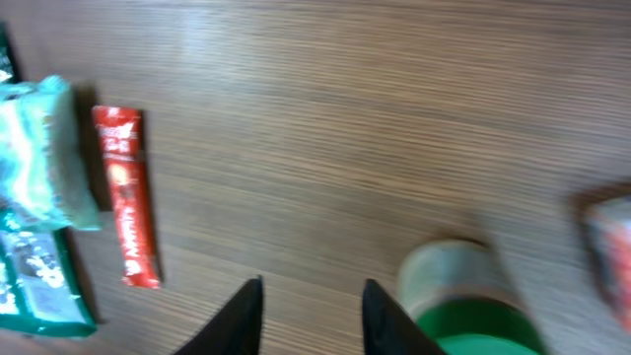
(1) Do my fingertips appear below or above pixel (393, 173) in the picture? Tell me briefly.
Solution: The fingertips appear below pixel (393, 173) in the picture.
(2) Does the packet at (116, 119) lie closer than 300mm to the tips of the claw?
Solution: Yes
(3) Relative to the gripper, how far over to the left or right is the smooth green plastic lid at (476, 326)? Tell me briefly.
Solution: Just about 67mm to the right.
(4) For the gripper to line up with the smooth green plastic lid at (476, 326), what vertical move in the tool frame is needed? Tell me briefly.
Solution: Roughly 38mm down.
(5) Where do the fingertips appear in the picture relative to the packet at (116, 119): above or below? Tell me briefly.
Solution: The fingertips appear below the packet at (116, 119) in the picture.
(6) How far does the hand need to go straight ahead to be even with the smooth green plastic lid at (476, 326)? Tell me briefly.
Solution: About 21mm along the axis.
